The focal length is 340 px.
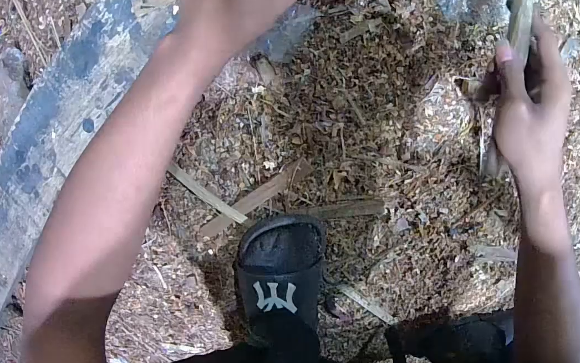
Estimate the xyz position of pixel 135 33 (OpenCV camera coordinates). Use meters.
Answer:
(-0.144, -0.135, 0.268)

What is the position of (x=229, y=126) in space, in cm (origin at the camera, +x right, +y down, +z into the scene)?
(-6.9, -6.2, 38.0)

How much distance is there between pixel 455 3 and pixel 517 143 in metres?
0.194

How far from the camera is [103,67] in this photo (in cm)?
28.0

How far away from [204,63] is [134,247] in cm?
14.8

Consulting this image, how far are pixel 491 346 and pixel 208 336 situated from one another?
1.555 ft

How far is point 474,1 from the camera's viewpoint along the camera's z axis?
0.310 m

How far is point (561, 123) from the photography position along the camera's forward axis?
0.666 ft

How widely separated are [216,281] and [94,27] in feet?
1.220

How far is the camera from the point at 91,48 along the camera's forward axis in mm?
270

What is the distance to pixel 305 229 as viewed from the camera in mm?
406

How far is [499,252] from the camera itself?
0.433 meters

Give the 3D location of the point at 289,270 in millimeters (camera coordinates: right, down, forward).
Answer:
(-1, 107, 406)

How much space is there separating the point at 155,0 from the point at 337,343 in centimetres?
54.9

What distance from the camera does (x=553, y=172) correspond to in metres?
0.212

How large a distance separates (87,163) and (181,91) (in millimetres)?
85

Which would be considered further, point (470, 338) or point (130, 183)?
point (470, 338)

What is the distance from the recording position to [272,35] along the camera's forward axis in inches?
13.31

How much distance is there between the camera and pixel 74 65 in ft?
0.909
